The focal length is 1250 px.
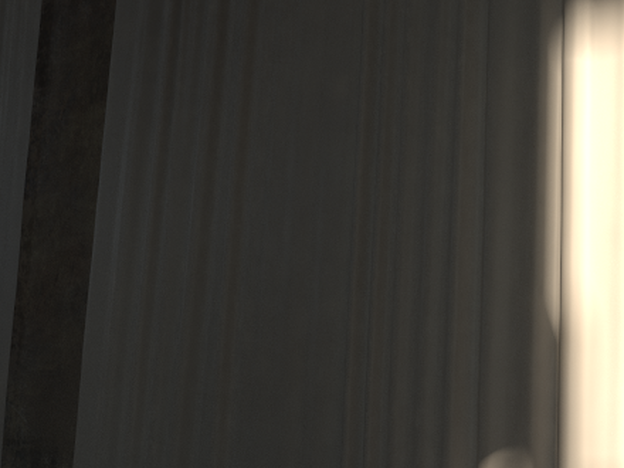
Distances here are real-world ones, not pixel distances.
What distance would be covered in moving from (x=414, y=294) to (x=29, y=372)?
3901mm

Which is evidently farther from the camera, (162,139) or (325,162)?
(162,139)

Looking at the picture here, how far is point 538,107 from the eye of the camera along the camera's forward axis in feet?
25.7

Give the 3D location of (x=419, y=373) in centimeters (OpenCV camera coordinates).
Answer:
(69, 90, 796)

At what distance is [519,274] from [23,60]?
5.46 metres

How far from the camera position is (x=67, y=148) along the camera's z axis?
10801 mm

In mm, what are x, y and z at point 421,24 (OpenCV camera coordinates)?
(757, -1431, 8599)

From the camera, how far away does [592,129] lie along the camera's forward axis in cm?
762

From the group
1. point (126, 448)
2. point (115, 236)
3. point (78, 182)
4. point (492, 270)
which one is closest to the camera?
point (492, 270)

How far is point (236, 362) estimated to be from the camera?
897 centimetres

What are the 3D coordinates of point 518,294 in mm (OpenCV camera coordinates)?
(1283, 375, 7682)

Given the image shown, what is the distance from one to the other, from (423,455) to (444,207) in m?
1.62

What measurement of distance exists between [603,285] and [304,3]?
3.29 metres

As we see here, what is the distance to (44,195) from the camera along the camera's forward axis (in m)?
10.9

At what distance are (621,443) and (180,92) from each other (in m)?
4.58

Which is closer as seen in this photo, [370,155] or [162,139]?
[370,155]

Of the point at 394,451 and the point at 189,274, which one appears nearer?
the point at 394,451

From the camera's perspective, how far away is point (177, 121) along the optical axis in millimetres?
9782

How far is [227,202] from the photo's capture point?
9250 millimetres

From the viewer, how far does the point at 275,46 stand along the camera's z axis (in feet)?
30.8

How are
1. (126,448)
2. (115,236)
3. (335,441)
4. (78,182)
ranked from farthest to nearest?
(78,182)
(115,236)
(126,448)
(335,441)

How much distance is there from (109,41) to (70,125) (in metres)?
0.79

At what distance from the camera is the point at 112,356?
965cm
